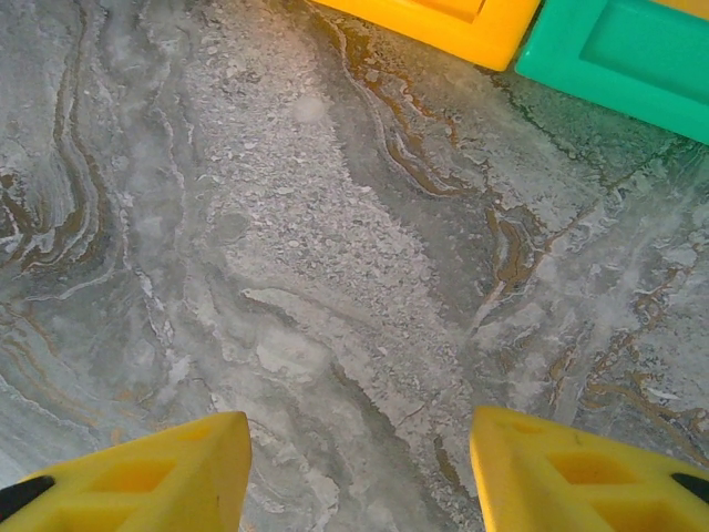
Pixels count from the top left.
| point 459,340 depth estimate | 0.147 m |
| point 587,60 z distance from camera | 0.131 m |
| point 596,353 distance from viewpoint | 0.146 m |
